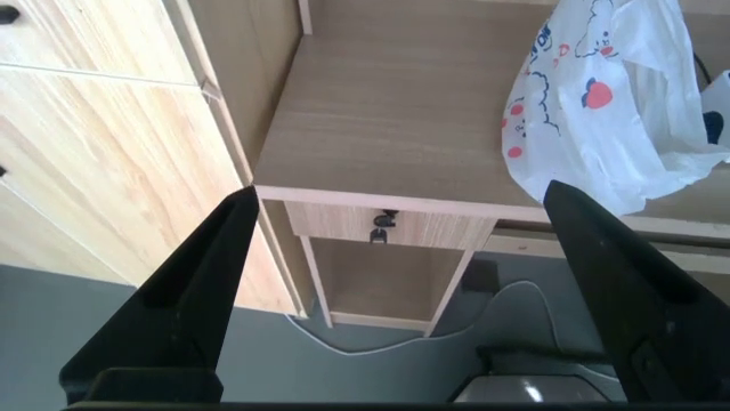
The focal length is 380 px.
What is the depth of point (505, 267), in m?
1.196
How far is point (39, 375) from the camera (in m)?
1.025
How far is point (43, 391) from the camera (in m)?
1.002
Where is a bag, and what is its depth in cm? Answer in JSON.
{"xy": [605, 131], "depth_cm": 37.6}
